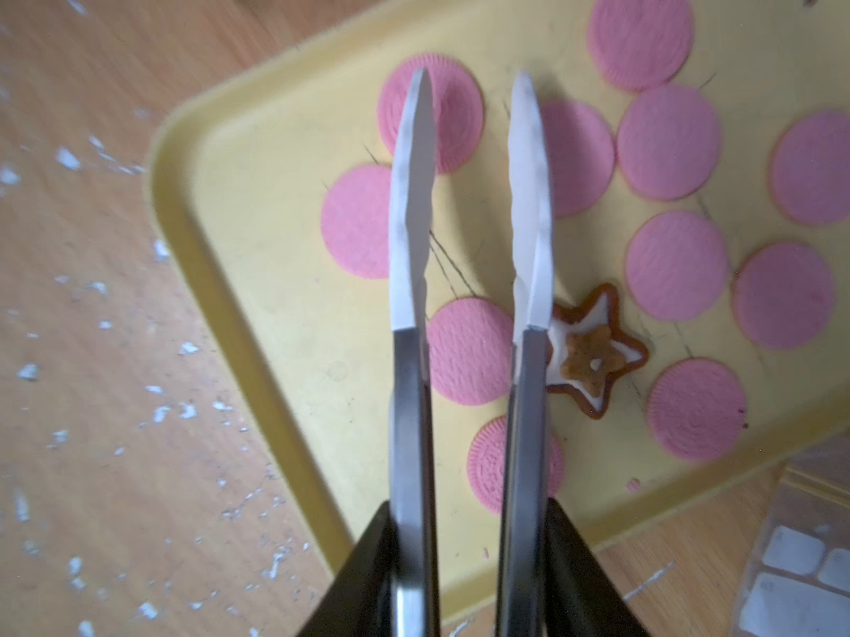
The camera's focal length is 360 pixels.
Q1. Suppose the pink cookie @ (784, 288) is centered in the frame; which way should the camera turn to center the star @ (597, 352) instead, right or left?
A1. Left

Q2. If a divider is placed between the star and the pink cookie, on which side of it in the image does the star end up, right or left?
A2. Left

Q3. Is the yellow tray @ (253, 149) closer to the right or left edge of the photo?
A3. Left

